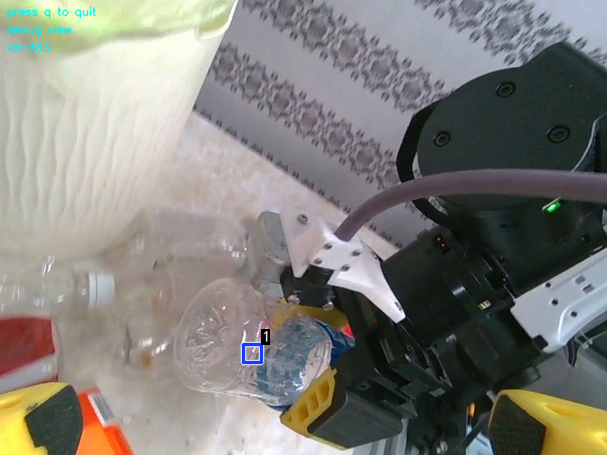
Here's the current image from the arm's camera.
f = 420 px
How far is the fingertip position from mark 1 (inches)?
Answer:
5.9 inches
